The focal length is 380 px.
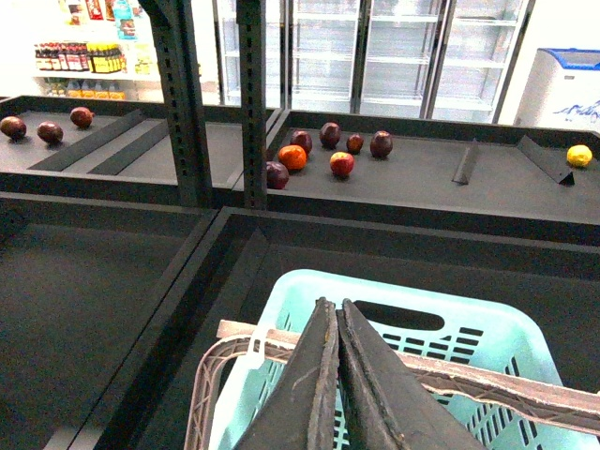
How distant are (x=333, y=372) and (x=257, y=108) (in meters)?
0.70

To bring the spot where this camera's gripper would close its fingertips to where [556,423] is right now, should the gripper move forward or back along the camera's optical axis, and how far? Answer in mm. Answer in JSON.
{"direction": "forward", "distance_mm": 92}

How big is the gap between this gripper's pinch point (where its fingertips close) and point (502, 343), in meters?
0.39

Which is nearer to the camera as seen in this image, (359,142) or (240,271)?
(240,271)

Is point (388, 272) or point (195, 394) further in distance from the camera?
point (388, 272)

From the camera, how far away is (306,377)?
0.07 m

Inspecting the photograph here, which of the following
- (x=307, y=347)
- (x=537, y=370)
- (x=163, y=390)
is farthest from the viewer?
(x=163, y=390)

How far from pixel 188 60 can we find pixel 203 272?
1.344ft

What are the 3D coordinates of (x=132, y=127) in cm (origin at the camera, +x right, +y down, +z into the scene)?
(-71.1, -43.7, 158.5)

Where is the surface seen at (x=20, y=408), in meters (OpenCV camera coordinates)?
(-0.381, 0.244, 0.506)

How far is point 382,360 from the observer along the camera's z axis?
0.242ft

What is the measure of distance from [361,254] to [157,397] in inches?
18.89

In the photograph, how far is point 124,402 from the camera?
1.478 feet

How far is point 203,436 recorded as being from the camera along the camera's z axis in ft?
0.78

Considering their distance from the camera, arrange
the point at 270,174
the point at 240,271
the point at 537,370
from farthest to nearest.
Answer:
the point at 270,174 → the point at 240,271 → the point at 537,370

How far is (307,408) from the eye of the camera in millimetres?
62

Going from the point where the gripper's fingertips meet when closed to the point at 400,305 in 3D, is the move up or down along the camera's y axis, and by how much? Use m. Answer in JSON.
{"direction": "down", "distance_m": 0.066}

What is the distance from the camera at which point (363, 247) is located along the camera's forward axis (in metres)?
0.81

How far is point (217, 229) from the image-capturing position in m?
0.77

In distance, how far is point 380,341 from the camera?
3.09 inches

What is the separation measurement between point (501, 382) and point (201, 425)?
0.18m

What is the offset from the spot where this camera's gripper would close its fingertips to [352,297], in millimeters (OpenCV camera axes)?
(55, 60, 344)

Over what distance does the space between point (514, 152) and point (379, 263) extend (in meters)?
0.96

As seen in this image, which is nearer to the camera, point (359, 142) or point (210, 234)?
point (210, 234)

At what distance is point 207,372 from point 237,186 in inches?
29.06

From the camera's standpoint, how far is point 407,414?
61mm

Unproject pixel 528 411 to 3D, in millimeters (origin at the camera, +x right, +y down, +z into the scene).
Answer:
(122, 97, 197)
